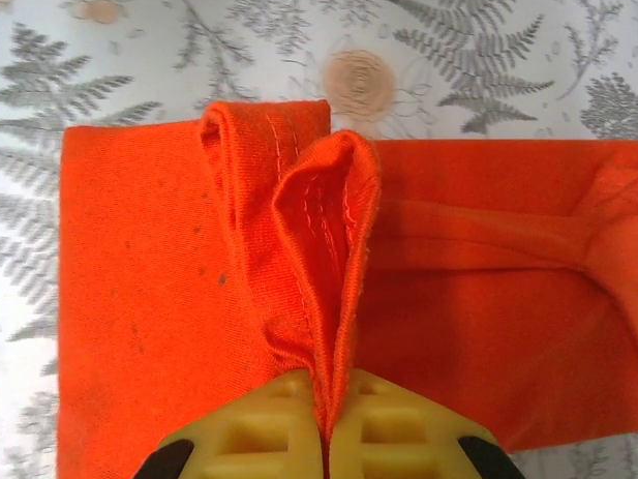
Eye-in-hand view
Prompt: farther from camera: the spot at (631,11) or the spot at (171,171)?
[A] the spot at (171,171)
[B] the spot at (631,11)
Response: B

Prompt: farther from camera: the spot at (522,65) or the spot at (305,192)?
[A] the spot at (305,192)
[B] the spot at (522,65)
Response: B

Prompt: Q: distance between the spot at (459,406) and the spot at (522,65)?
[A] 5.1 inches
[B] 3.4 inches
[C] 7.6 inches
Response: C

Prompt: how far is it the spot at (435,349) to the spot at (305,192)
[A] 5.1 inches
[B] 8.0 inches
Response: A

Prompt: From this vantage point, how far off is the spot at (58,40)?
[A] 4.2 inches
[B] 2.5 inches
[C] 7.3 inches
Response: C

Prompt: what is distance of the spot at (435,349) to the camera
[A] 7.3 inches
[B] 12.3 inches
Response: A

